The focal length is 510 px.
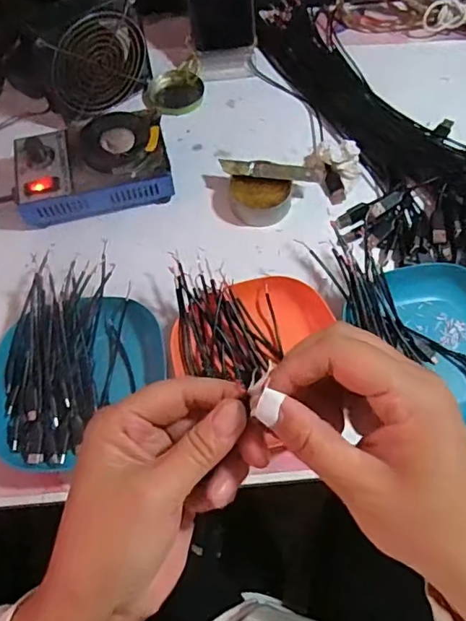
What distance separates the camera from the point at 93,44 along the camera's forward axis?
0.514 metres

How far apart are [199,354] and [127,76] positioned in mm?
342

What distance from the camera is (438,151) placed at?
52.8 centimetres

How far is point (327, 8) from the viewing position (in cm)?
64.0

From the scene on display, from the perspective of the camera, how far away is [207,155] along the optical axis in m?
0.555

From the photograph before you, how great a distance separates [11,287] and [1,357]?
80 millimetres

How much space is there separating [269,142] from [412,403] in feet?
1.379

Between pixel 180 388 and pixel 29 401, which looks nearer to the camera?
pixel 180 388

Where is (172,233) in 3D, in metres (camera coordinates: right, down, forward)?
(-0.061, -0.077, 0.514)

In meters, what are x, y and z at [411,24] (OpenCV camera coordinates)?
(0.225, -0.361, 0.621)

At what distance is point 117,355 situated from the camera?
1.484 ft

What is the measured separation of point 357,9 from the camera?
650 millimetres

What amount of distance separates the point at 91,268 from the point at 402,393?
1.012 feet

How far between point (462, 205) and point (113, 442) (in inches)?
15.52

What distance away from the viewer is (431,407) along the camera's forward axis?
21.7cm

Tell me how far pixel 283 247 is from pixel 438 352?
0.563 ft

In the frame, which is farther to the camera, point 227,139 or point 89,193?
point 227,139

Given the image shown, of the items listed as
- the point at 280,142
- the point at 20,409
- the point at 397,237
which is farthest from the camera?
the point at 280,142

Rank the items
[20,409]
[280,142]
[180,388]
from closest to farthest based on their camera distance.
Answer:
[180,388]
[20,409]
[280,142]

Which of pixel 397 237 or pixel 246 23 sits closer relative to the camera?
pixel 397 237

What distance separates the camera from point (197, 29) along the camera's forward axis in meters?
0.578

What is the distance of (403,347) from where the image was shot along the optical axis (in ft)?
1.446

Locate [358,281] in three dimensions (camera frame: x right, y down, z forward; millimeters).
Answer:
(109, -25, 442)
